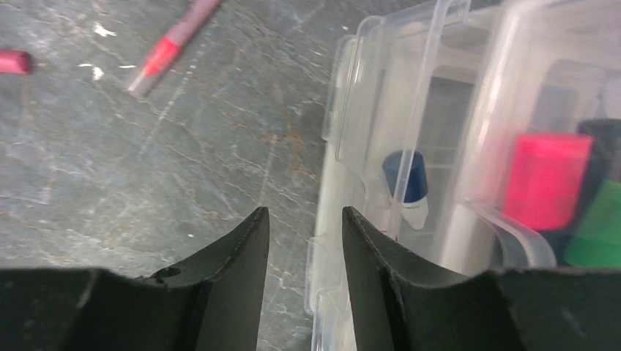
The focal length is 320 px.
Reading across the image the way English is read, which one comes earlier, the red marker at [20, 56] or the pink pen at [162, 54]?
The red marker.
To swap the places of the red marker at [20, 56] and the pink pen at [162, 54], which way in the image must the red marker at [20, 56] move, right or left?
Right.
